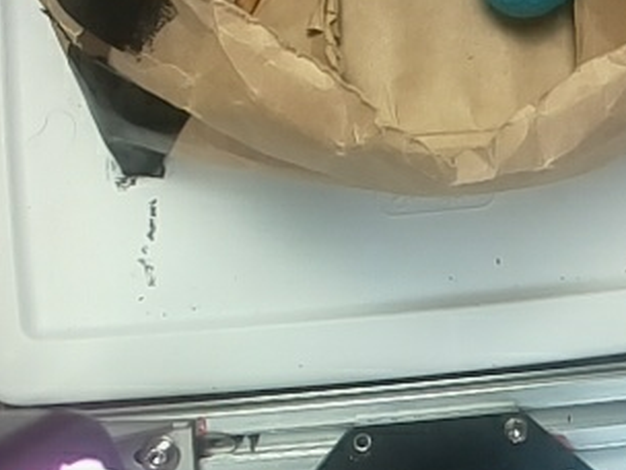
<question>What's the depth of pixel [602, 44] in this frame? [cm]</question>
<answer>27.2 centimeters.</answer>
<question>please estimate depth for pixel [565, 460]
[cm]</question>
<answer>24.9 centimeters.</answer>
<question>Distance, pixel [565, 460] to pixel [29, 341]? [cm]</question>
<answer>22.3 centimeters.</answer>
